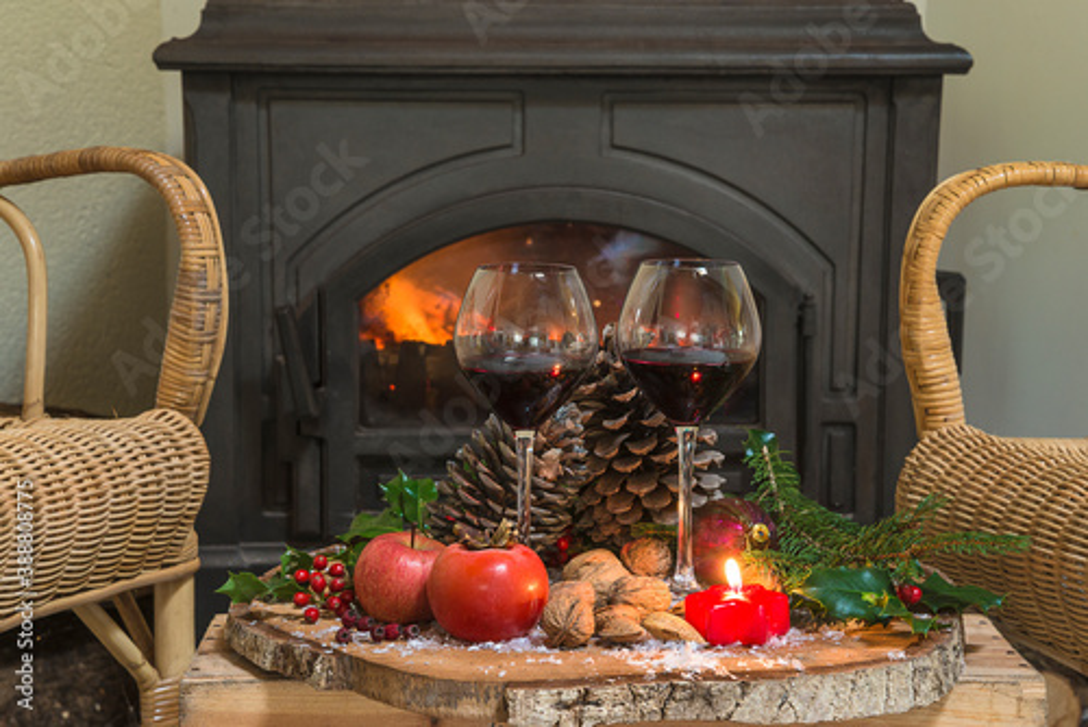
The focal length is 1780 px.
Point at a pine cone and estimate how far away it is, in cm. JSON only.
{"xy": [632, 456], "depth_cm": 129.6}
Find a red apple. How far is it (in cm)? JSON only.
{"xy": [397, 577], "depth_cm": 114.6}
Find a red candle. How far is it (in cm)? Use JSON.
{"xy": [738, 612], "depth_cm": 109.7}
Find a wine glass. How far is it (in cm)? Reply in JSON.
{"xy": [686, 360], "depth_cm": 117.3}
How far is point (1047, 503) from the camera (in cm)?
141.2
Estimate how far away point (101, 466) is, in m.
1.46
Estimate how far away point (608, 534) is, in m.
1.30
